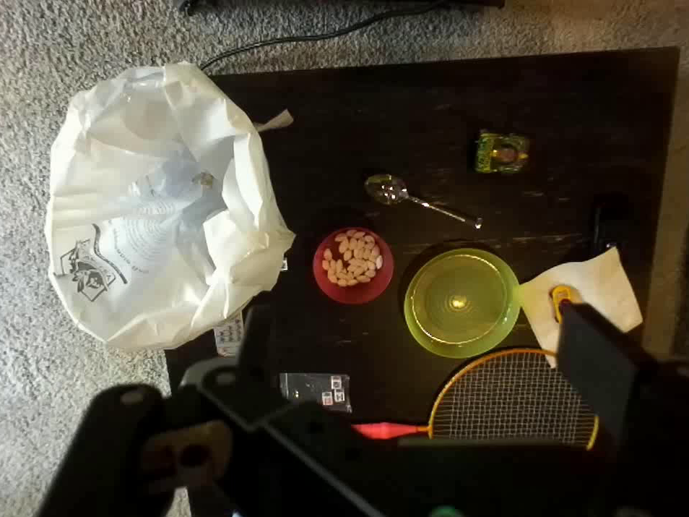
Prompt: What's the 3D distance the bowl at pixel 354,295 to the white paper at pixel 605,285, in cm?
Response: 40.2 centimetres

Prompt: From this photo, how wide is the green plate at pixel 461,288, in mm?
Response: 187 millimetres

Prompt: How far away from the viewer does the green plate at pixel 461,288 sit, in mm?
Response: 849 millimetres

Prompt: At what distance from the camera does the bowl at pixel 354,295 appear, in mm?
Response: 850 millimetres

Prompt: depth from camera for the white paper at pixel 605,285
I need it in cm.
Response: 84.7 centimetres

